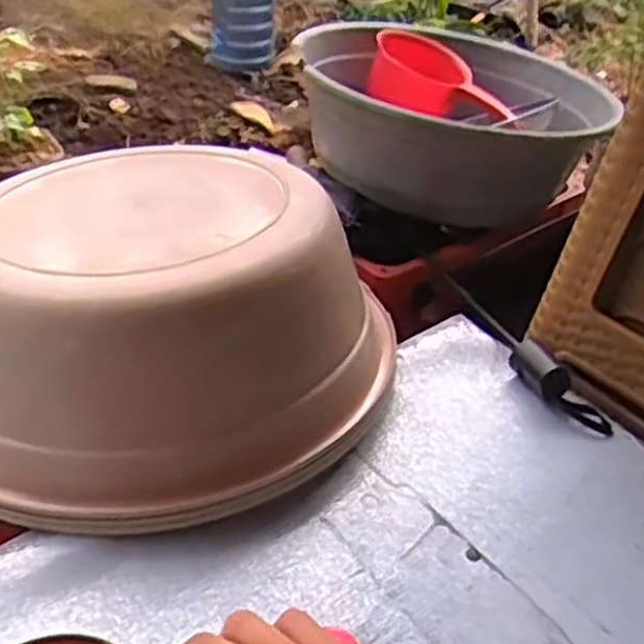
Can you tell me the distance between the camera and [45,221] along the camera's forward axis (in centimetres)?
64.4

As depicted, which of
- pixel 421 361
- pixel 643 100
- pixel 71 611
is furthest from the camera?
pixel 421 361

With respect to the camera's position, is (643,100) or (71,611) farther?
(643,100)

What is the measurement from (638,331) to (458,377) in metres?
0.166

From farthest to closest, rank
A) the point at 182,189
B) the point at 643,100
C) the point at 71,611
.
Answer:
the point at 182,189, the point at 643,100, the point at 71,611

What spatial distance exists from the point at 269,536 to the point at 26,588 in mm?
169

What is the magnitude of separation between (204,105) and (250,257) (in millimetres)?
2265

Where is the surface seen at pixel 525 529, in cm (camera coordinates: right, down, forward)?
(15.5, 15.9, 61.6)

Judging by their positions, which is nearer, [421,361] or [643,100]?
[643,100]

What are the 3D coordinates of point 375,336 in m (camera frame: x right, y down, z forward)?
(0.047, 0.012, 0.708)

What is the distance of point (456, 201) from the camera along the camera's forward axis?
0.958 m

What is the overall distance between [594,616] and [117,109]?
2.456 m

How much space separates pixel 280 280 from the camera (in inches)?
23.48

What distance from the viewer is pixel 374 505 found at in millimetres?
620

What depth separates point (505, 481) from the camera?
64.8 cm

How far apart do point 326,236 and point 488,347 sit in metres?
0.216

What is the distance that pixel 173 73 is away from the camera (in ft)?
9.255

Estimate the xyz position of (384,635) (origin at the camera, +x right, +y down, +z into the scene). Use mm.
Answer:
(42, 209, 541)

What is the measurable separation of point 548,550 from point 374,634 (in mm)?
155

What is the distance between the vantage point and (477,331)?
0.776m

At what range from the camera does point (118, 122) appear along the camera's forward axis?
2681mm

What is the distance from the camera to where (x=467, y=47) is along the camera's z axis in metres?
1.085

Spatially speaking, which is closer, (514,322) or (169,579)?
(169,579)
